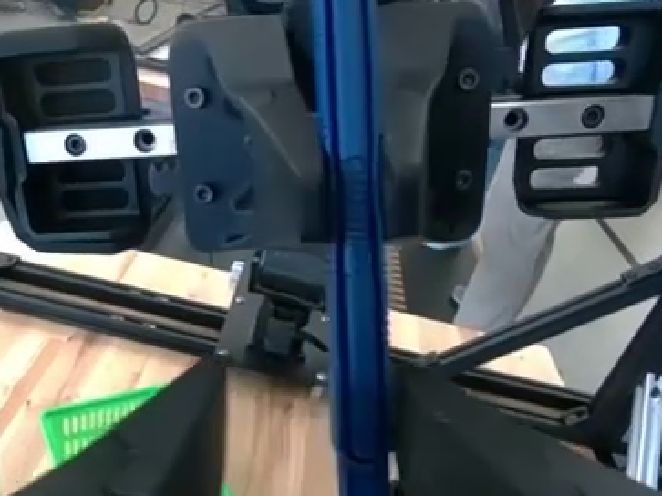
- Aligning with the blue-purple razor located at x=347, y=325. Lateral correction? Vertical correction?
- Right 0.6 cm / up 1.5 cm.
